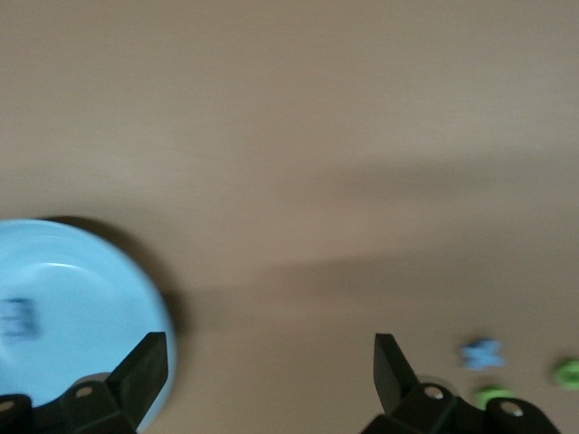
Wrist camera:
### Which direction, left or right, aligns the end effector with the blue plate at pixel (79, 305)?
Relative to the end effector, the blue plate falls on the left.

